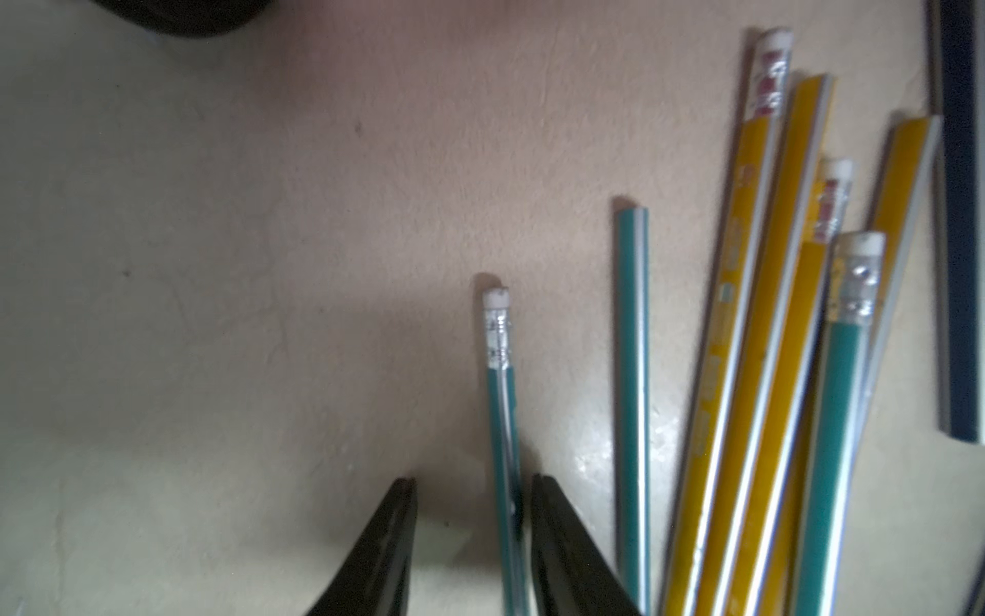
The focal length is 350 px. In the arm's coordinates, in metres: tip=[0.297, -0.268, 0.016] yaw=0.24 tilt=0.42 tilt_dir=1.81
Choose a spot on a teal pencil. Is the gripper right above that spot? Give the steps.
Teal pencil: at (857, 262)
Going straight down, the gripper lands at: (480, 495)
Gap right in the image ≈ 0.089 m
Gap up in the image ≈ 0.060 m
Image right, in the arm's axes = (cos(yaw), sin(yaw)) = (cos(0.24), sin(0.24)) = (0.971, 0.238)
Image up, in the arm's axes = (-sin(yaw), cos(yaw)) = (-0.238, 0.971)
Move = gap right × image right + gap up × image up = 0.089 × (0.971, 0.238) + 0.060 × (-0.238, 0.971) = (0.072, 0.079) m
Target = tip + move = (0.297, -0.268) + (0.072, 0.079) = (0.369, -0.189) m
Length of the move = √(0.072² + 0.079²) = 0.107 m
Lined up (within 0.02 m)? 0.107 ≥ 0.02, so no
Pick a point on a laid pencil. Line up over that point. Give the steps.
Laid pencil: at (771, 58)
Going straight down, the gripper lands at: (480, 495)
Gap right in the image ≈ 0.070 m
Gap up in the image ≈ 0.104 m
Image right, in the arm's axes = (cos(yaw), sin(yaw)) = (cos(0.24), sin(0.24)) = (0.971, 0.238)
Image up, in the arm's axes = (-sin(yaw), cos(yaw)) = (-0.238, 0.971)
Move = gap right × image right + gap up × image up = 0.070 × (0.971, 0.238) + 0.104 × (-0.238, 0.971) = (0.043, 0.118) m
Target = tip + move = (0.297, -0.268) + (0.043, 0.118) = (0.340, -0.150) m
Length of the move = √(0.043² + 0.118²) = 0.126 m
Lined up before moving (within 0.02 m)? 0.126 ≥ 0.02, so no
